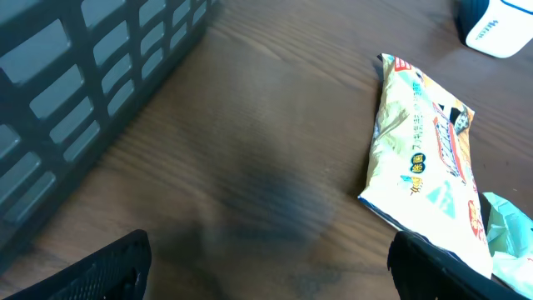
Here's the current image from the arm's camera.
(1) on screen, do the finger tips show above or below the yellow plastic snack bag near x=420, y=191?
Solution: below
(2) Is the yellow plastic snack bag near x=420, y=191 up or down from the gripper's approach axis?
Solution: down
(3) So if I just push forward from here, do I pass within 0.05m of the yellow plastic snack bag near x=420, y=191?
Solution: no
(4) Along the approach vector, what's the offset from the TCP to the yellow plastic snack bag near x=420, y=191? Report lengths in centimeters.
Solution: 9.7
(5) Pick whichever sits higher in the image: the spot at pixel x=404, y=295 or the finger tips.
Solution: the finger tips
